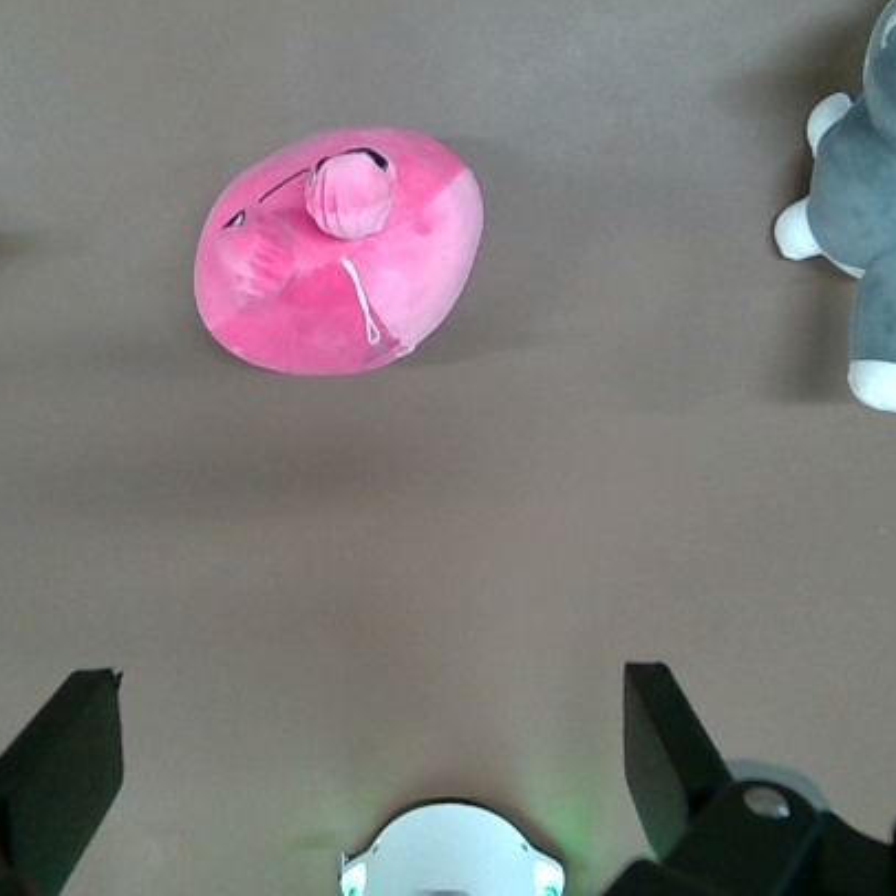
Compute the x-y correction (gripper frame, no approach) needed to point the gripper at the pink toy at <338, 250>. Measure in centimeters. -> 3.5 to the left, 8.9 up
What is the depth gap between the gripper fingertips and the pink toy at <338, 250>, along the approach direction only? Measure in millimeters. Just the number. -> 308
